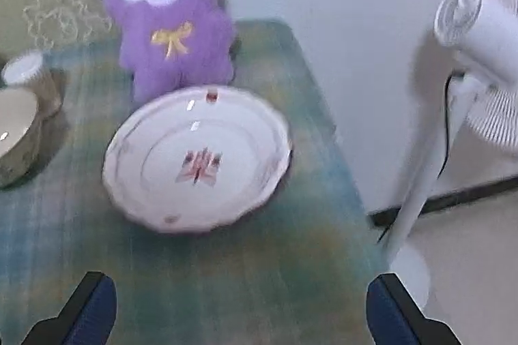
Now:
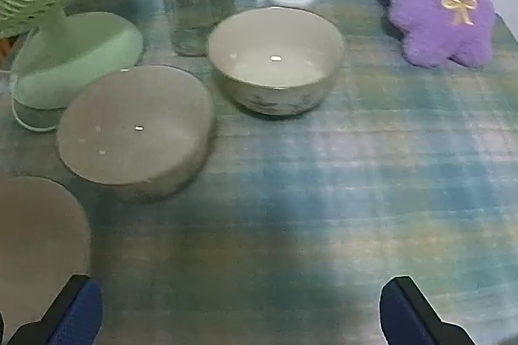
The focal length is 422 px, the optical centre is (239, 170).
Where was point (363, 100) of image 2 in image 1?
[82, 155]
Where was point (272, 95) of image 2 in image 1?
out of view
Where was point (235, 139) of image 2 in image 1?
out of view
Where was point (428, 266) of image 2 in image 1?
hidden
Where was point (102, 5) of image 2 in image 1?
out of view
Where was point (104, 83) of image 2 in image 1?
out of view
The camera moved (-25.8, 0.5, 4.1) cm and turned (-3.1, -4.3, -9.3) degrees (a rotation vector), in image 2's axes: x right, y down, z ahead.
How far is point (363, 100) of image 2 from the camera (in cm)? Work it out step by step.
Same point in image 1: (82, 155)
Lens distortion: too large to triangulate
Depth ~ 41.0 cm
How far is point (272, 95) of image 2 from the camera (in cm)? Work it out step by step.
Same point in image 1: out of view, so can't triangulate
Depth ~ 33.5 cm
